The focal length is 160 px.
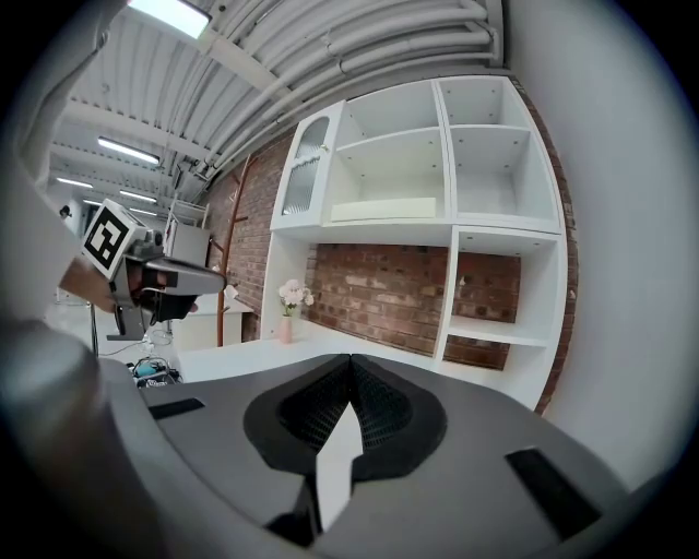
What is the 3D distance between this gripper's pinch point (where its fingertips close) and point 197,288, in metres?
0.183

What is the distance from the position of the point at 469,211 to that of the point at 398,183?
32.1 cm

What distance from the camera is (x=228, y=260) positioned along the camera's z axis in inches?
62.74

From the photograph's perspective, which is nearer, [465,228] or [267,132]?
[465,228]

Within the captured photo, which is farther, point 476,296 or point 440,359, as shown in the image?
point 476,296

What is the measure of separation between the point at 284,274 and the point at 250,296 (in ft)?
2.545

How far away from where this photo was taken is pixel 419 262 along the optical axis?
67.7 centimetres

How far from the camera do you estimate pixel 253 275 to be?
1.294 meters

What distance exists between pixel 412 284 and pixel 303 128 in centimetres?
94.6

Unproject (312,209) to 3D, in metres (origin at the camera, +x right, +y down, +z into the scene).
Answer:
(-0.132, -0.232, 0.563)

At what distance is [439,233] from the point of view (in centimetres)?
43.8

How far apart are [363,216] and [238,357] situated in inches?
25.43

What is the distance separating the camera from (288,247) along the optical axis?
2.557 feet

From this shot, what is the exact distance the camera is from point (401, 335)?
2.269ft

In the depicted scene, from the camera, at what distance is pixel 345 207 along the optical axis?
0.511 m

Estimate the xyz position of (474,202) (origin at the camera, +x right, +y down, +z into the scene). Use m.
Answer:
(0.476, -0.274, 0.519)

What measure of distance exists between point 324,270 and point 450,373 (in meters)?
0.765

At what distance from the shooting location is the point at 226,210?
1.808m

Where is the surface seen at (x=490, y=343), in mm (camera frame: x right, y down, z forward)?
(545, 269, 500)

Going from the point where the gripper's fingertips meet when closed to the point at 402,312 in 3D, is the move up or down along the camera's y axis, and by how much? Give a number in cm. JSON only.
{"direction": "down", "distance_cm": 11.7}

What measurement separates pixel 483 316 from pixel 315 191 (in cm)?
79.6

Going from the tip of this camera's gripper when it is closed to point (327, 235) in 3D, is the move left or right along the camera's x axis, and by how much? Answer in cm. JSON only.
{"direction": "left", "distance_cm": 8.8}

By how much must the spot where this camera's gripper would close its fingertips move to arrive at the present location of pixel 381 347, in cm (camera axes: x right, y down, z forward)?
(13.8, 25.2, 53.9)

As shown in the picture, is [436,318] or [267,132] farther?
[267,132]

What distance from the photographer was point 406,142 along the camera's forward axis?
45.8 cm

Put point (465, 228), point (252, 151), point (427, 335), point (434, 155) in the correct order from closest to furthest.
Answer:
1. point (465, 228)
2. point (434, 155)
3. point (427, 335)
4. point (252, 151)

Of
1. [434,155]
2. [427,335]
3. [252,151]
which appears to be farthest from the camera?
[252,151]
